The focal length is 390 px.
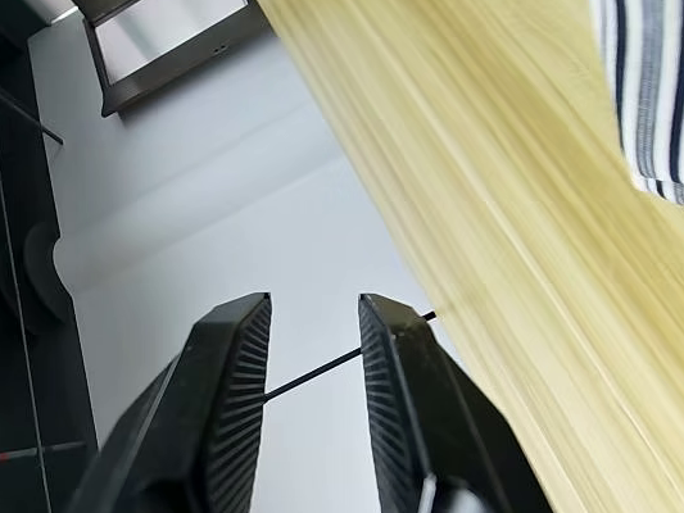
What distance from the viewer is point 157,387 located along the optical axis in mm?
58

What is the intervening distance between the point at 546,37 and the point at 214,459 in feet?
0.85

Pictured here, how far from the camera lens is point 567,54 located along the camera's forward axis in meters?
0.21

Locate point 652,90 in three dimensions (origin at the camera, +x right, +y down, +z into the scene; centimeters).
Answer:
(10.7, -5.7, 14.2)

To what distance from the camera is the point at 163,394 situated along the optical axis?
0.06m

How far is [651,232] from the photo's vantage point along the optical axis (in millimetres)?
209

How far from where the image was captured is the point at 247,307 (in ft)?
0.25

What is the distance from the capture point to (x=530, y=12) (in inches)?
8.88

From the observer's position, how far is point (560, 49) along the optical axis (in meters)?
0.22

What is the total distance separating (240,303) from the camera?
81mm

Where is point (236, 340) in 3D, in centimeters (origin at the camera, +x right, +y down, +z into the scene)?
(-1.8, 1.5, 6.5)

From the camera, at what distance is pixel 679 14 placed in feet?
0.41

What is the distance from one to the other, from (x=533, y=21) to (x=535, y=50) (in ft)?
0.05

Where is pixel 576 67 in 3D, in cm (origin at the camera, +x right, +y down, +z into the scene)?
(12.0, -9.7, 21.3)
